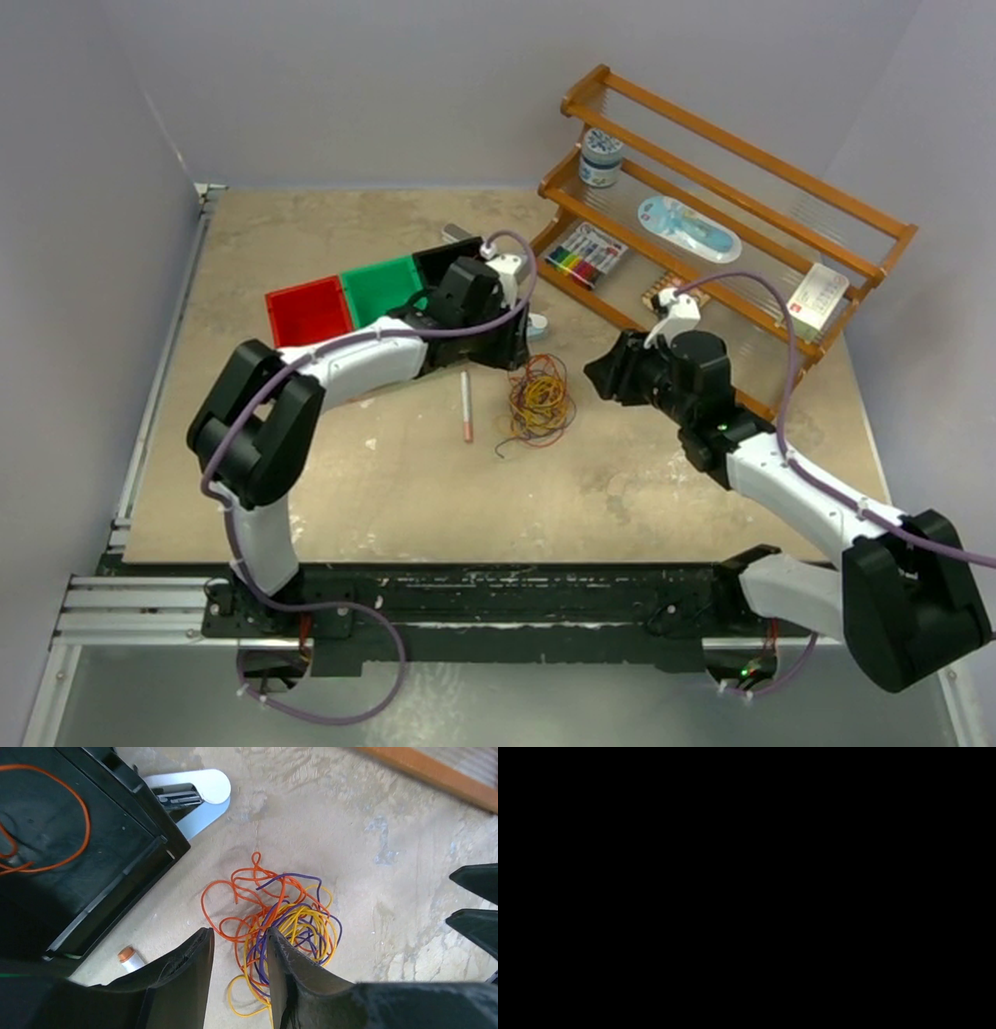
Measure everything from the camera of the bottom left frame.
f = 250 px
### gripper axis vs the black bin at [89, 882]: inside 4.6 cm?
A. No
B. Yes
A. No

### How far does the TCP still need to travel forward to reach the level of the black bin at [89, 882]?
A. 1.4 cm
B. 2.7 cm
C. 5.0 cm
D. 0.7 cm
C. 5.0 cm

